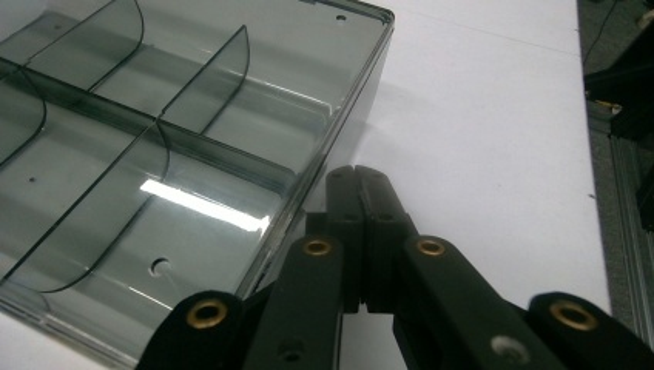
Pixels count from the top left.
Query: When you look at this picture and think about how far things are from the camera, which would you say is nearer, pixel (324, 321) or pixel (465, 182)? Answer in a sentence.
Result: Looking at pixel (324, 321) and pixel (465, 182), what sits nearer the lens is pixel (324, 321).
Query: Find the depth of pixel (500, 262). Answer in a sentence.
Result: Looking through the camera, pixel (500, 262) is about 133 millimetres away.
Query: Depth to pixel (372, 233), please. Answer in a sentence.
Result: Pixel (372, 233) is at a depth of 75 millimetres.
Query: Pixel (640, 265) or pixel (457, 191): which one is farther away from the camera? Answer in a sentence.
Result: Of pixel (640, 265) and pixel (457, 191), the one sitting further away is pixel (640, 265).
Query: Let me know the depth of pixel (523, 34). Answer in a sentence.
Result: The distance from the camera to pixel (523, 34) is 205 millimetres.
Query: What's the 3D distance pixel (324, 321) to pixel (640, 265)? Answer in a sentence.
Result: The Euclidean distance from pixel (324, 321) to pixel (640, 265) measures 1130 millimetres.
